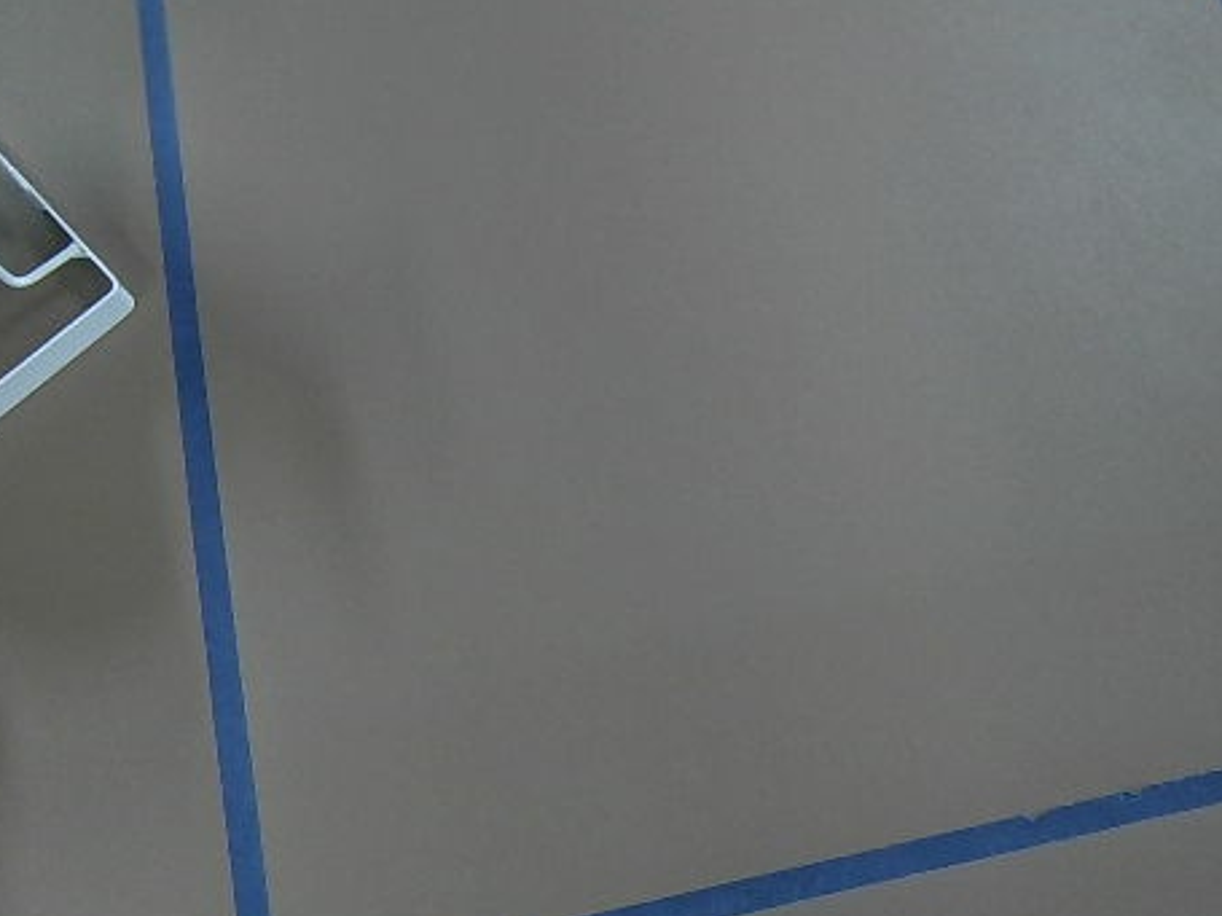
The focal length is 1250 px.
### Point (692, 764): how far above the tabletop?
0.0cm

